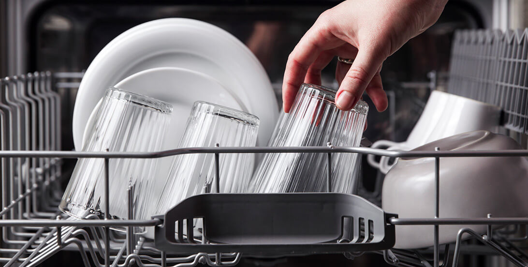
Input: In this picture, how far from the camera is the stacked white plate near (178, 77)? Reply in plain English.
Output: The camera is separated from the stacked white plate near (178, 77) by 657 millimeters.
Input: Looking at this picture, how long is the ribbed glass near (116, 136)? Reply in plain English.
Output: Measured along its longest side, the ribbed glass near (116, 136) is about 111 millimeters.
Input: How wide do my fingers need to spread to hold the ribbed glass near (116, 136)? Reply in plain English.
Output: In reality, the ribbed glass near (116, 136) is 60 millimeters wide.
Input: In the real world, how wide is the stacked white plate near (178, 77)? Reply in plain English.
Output: The physical width of the stacked white plate near (178, 77) comes out to 216 millimeters.
